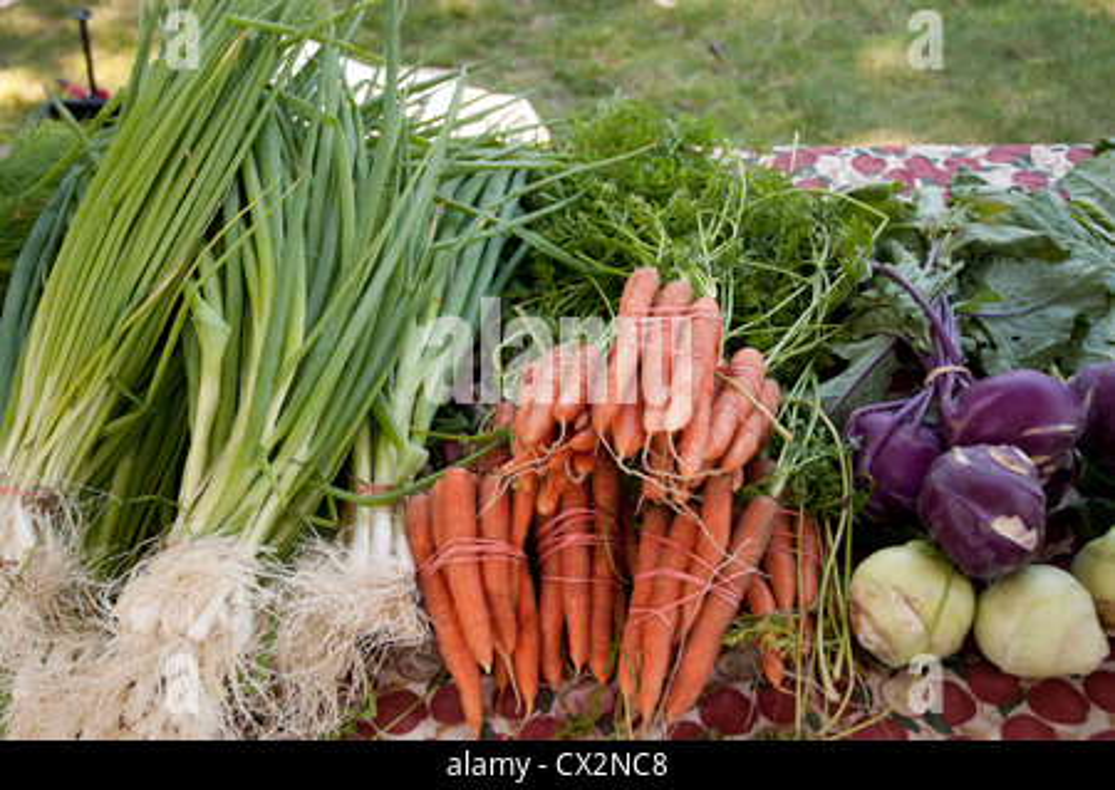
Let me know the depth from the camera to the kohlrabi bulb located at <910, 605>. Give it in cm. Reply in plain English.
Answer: The camera is 81.3 centimetres from the kohlrabi bulb located at <910, 605>.
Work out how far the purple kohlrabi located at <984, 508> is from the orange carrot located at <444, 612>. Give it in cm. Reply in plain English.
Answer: Just about 33.1 centimetres.
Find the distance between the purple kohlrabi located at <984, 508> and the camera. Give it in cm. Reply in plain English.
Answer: 79.5 centimetres or so.
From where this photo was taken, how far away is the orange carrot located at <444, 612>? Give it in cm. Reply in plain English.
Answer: 85.8 centimetres, roughly.
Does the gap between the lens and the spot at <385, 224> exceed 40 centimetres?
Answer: Yes.
